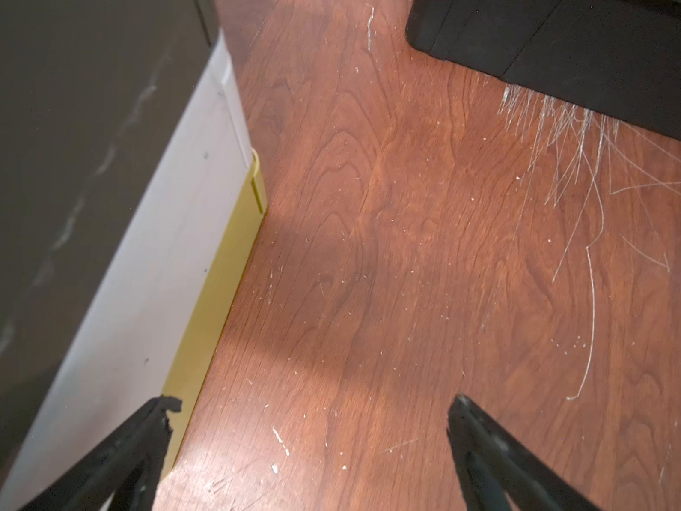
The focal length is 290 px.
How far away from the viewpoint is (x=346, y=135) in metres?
0.254

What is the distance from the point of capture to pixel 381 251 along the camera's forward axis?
0.234m

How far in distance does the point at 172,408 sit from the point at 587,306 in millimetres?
300

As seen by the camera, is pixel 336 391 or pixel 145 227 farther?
pixel 336 391

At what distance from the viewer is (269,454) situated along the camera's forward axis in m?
0.188

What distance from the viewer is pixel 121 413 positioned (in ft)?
0.345

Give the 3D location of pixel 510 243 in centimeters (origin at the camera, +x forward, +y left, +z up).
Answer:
(25.2, -13.7, 1.0)

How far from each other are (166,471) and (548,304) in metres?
0.292

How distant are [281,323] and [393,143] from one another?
17.2cm

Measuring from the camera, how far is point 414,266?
0.235m

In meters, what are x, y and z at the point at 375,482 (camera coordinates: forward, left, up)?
(0.195, -0.022, -0.139)

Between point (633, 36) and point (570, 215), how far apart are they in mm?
119

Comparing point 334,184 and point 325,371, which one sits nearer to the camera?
point 325,371

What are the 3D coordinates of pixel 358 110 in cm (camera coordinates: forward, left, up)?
(26.2, -1.5, 12.2)

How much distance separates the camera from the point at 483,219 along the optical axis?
0.832 ft

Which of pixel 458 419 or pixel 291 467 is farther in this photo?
pixel 291 467

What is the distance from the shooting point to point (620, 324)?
0.248 meters

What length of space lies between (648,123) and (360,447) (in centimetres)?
35.3

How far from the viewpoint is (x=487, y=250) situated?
24.7 cm

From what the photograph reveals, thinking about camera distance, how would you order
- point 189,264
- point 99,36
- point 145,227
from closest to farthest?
1. point 99,36
2. point 145,227
3. point 189,264

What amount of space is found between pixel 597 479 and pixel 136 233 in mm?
309

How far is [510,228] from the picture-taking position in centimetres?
25.5

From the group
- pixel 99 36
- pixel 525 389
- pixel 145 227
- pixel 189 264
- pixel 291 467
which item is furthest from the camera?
pixel 525 389
